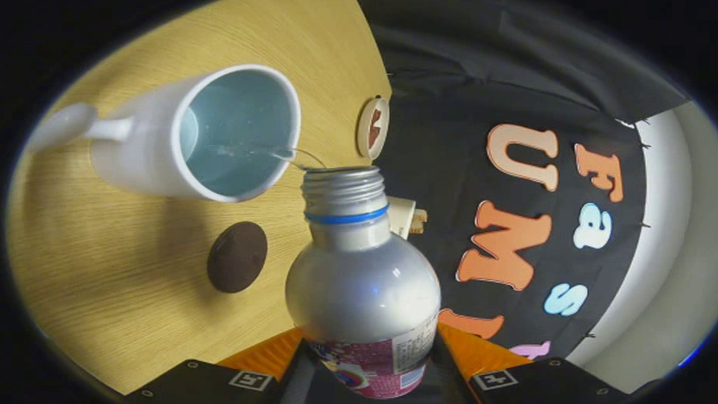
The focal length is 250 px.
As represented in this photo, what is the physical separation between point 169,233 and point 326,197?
16.8 cm

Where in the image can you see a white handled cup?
(205,132)

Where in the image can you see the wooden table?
(119, 288)

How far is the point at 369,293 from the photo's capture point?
8.4 centimetres

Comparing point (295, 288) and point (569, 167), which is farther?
point (569, 167)

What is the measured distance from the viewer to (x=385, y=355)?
88mm

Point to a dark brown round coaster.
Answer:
[237, 256]

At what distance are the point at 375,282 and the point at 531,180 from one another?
91.8 cm

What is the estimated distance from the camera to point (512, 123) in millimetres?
785

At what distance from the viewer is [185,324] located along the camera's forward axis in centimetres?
18.3

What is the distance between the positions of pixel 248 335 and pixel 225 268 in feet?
0.620

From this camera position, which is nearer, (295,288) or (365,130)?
(295,288)

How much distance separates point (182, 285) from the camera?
18.3 centimetres

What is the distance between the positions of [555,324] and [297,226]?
3.394ft

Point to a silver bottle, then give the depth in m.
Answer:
(360, 288), 0.085 m

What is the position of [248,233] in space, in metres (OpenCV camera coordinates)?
(-0.138, 0.042, 0.290)

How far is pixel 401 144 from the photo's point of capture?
90.2 cm

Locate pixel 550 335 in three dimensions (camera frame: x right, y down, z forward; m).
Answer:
(0.779, 0.584, 0.633)

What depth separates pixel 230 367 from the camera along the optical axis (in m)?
0.074

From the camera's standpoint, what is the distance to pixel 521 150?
0.765 metres
